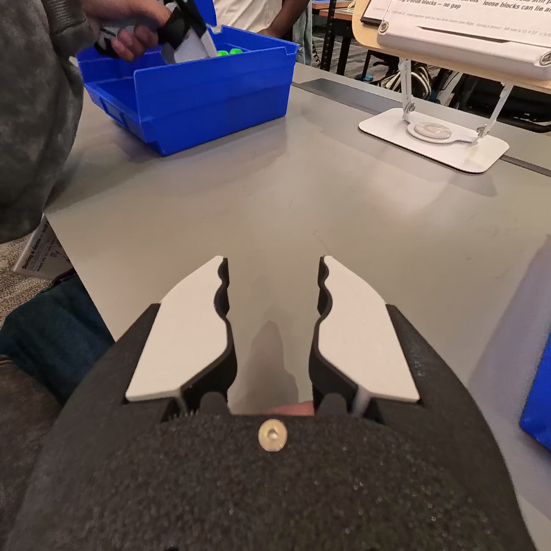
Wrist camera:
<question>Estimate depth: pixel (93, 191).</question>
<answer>0.294 m</answer>
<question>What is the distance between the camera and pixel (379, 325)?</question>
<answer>0.082 m</answer>
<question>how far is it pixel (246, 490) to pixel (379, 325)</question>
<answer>0.062 m</answer>
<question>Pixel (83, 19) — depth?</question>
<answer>0.248 m</answer>
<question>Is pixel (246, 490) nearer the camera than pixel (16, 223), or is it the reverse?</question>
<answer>pixel (246, 490)</answer>
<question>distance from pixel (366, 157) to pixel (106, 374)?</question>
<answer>0.421 m</answer>
